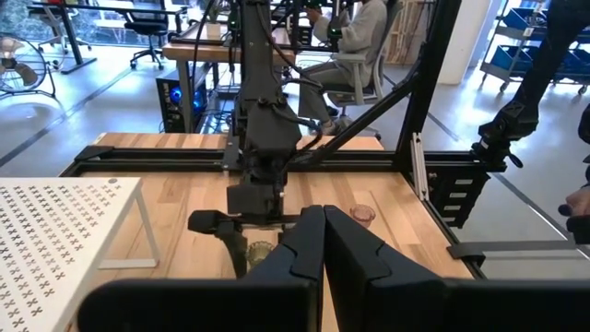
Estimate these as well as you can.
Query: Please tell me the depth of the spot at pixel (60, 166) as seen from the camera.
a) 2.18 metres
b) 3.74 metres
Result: a
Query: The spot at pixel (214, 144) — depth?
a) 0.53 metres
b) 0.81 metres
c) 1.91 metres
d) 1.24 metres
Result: b
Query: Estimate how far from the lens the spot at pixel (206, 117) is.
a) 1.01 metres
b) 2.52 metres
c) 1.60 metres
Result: b
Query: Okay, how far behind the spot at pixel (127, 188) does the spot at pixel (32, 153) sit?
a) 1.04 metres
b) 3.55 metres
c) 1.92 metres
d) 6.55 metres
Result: c
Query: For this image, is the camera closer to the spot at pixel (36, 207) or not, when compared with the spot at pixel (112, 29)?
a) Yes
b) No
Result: a
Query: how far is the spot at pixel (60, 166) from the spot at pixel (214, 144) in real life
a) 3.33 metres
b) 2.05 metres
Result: b
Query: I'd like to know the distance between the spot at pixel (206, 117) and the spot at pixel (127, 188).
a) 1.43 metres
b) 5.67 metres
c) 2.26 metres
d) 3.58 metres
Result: c
